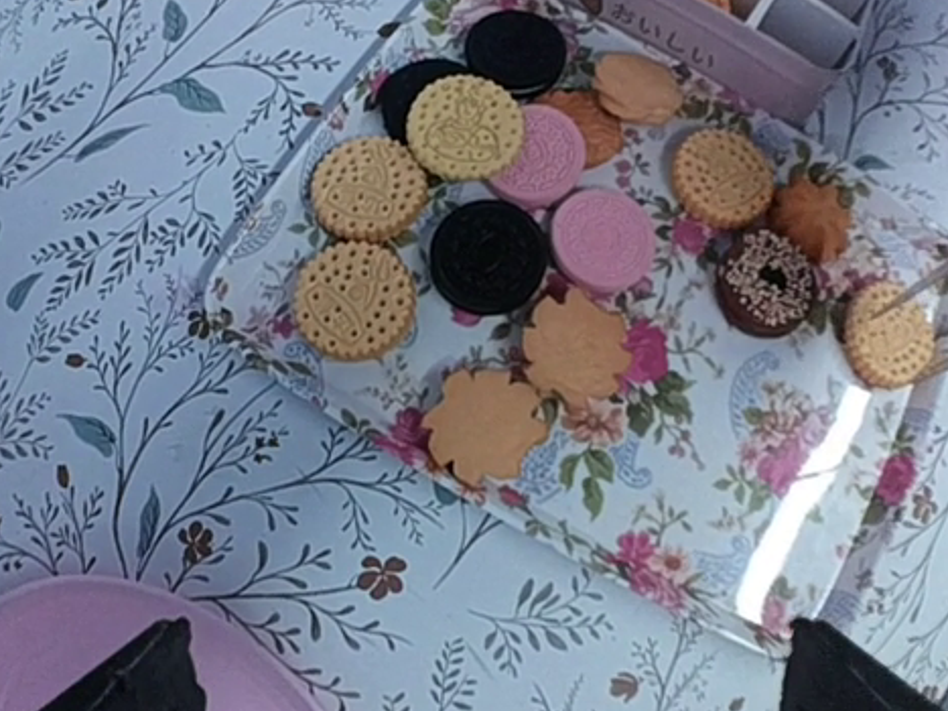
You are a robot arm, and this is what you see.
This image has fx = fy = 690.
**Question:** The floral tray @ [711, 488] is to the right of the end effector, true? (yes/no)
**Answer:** yes

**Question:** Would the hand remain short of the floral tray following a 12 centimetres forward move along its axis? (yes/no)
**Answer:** yes

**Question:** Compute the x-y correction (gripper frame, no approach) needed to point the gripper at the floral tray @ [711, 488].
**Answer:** right by 8.9 centimetres; down by 8.6 centimetres

